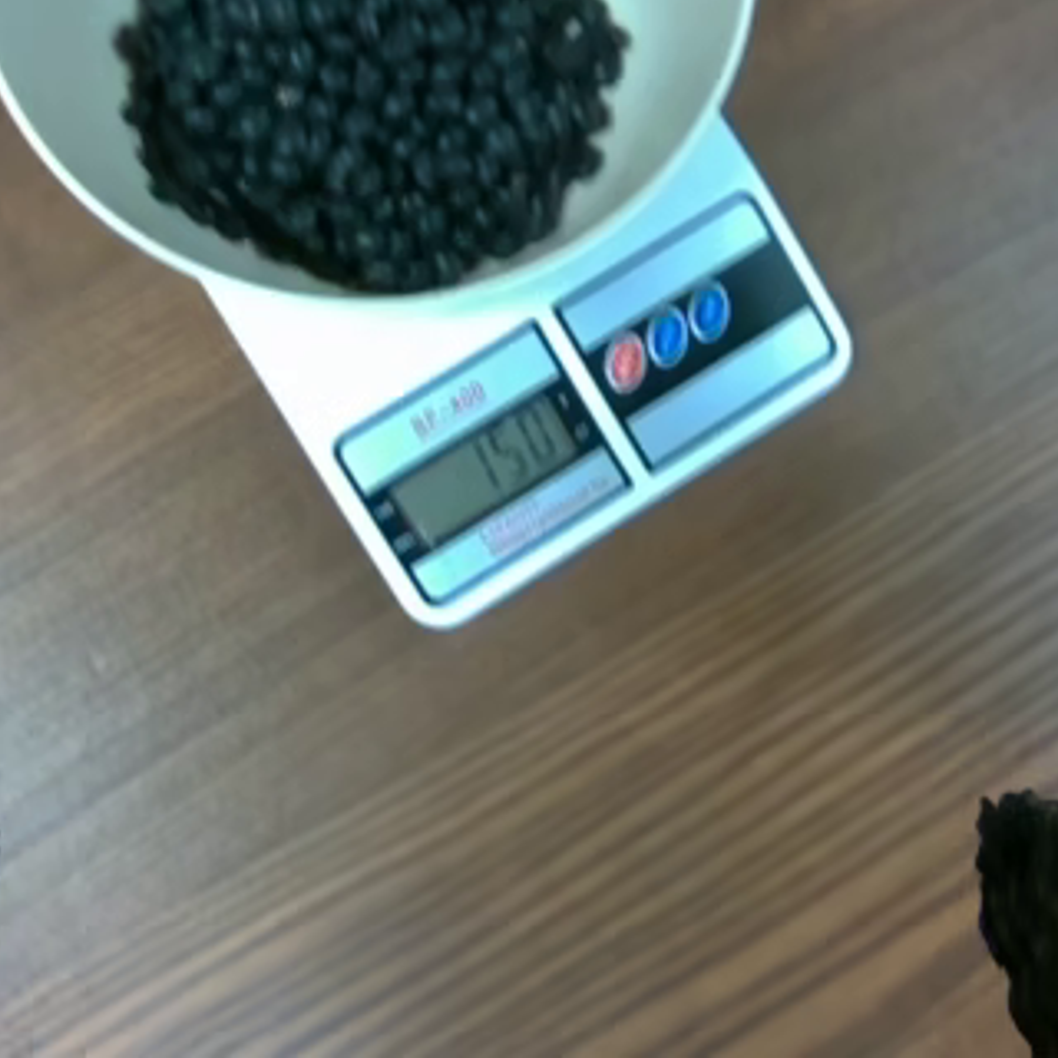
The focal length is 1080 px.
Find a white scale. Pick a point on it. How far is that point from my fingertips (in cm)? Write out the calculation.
Where the fingertips would meet: pixel (500, 845), depth ≈ 9.5 cm
White scale: pixel (504, 428), depth ≈ 30.3 cm
Ahead = object depth − fingertip depth = 30.3 − 9.5 = 20.8 cm
Right of the fingertips ≈ -0.1 cm
Down from the fingertips ≈ -4.4 cm
Distance = √(ahead² + right² + down²) = √(20.8² + (-0.1)² + (-4.4)²) = 21.3 cm
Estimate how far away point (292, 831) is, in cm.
31.2
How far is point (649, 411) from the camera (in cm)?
30.9
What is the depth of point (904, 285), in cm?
33.6
